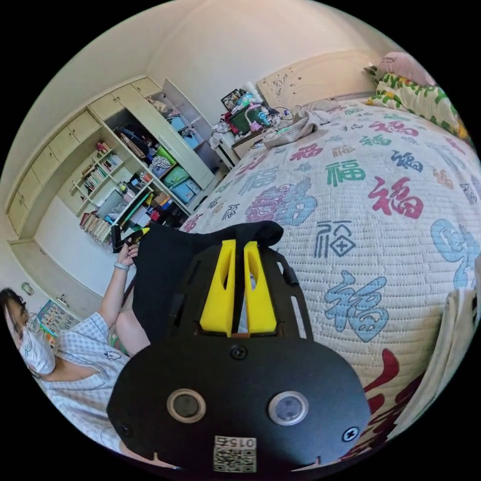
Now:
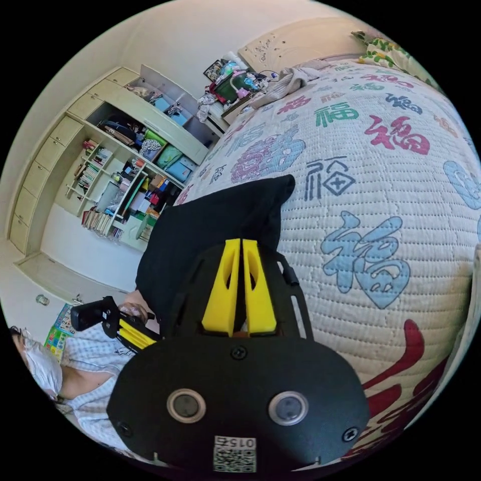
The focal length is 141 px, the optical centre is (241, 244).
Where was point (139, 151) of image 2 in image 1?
[149, 166]
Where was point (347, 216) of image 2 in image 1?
[346, 274]
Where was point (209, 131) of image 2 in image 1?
[218, 158]
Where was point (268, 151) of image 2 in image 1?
[283, 201]
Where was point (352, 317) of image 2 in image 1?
[345, 348]
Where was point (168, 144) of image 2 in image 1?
[177, 164]
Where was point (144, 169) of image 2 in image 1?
[150, 185]
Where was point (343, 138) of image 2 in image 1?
[350, 201]
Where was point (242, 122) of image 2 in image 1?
[253, 158]
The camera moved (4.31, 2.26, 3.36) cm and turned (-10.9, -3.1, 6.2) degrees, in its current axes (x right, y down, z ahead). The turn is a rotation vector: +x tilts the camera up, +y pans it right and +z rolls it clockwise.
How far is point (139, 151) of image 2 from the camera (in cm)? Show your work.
In image 1: (149, 166)
Lens distortion: too large to triangulate
Depth by eye ≈ 149.3 cm
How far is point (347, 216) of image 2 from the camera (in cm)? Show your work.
In image 1: (346, 274)
Lens distortion: too large to triangulate
Depth by eye ≈ 11.3 cm
